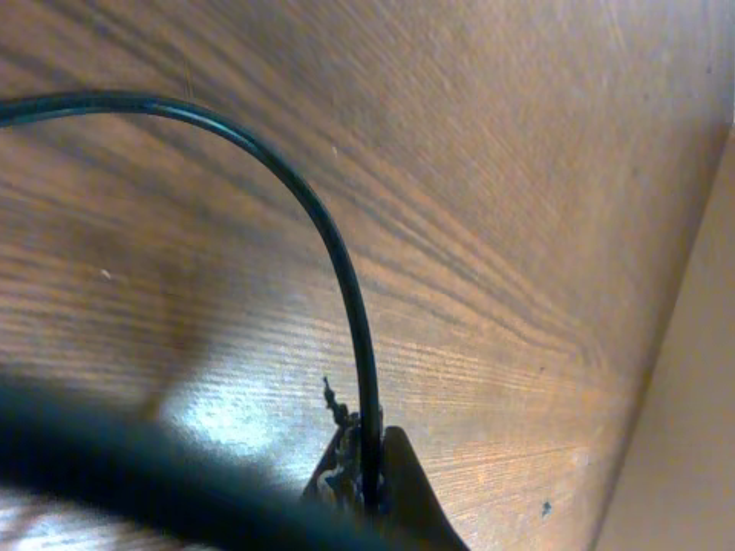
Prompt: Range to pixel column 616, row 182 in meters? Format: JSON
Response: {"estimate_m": 0.346}

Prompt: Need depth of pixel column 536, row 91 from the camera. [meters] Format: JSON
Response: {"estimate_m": 0.220}

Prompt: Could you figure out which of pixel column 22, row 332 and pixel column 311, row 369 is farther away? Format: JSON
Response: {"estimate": "pixel column 311, row 369"}

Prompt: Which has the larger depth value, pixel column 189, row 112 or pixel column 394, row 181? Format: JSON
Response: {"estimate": "pixel column 394, row 181"}

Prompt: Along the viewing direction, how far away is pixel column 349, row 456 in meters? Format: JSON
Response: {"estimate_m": 0.079}

